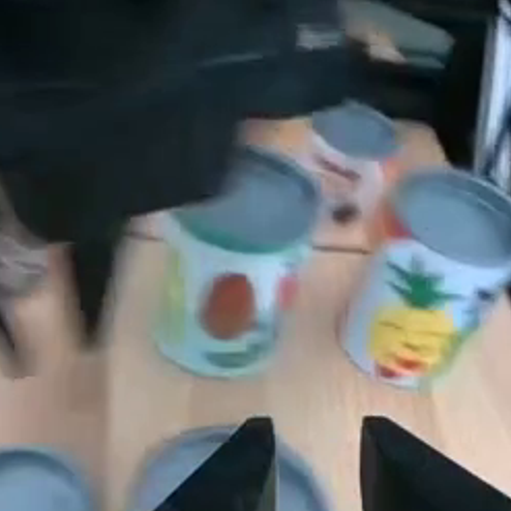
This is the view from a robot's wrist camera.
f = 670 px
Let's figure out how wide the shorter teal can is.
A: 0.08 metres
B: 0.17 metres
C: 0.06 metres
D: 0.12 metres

C

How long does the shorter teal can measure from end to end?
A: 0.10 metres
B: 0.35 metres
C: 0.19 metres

A

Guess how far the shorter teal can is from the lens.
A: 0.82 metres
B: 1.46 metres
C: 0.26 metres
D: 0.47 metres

C

